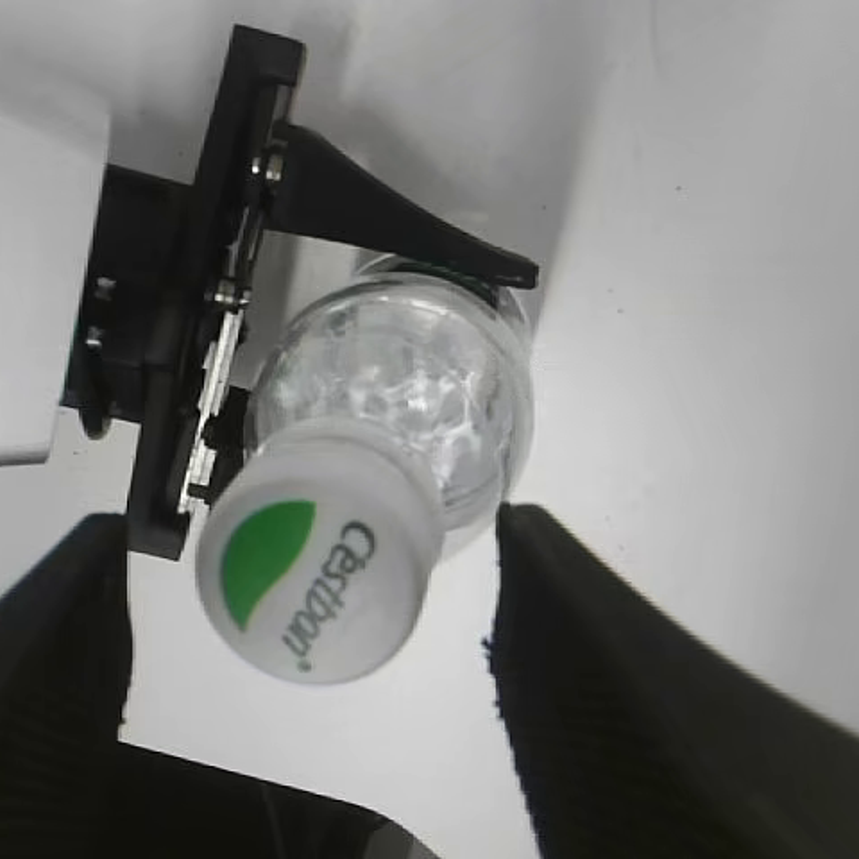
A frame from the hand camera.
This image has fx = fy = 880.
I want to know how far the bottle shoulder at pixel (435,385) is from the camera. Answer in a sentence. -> It's 152 millimetres away.
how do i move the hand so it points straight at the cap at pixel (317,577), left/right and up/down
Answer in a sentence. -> Slide 0 millimetres right and 9 millimetres up.
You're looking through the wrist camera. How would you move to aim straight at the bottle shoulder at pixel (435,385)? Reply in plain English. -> Needs 22 millimetres right and 12 millimetres up to point at the bottle shoulder at pixel (435,385).
